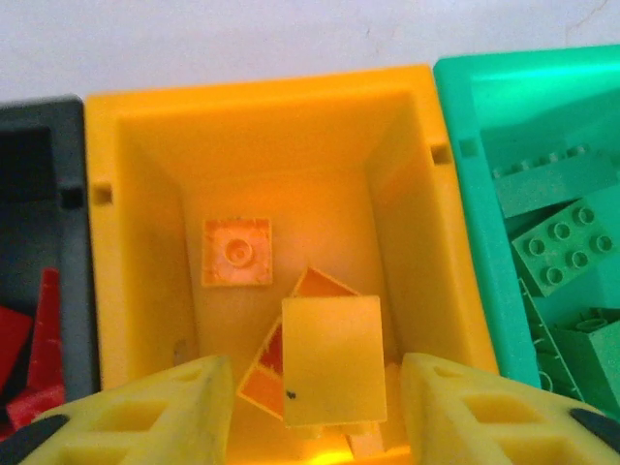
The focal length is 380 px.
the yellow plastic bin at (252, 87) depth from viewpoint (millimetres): 129
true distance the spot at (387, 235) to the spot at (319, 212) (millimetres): 38
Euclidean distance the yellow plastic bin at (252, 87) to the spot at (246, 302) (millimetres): 105
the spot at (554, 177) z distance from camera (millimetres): 181
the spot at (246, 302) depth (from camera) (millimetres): 190
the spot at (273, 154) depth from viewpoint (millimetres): 171
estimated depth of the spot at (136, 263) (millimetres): 124
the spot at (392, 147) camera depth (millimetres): 158
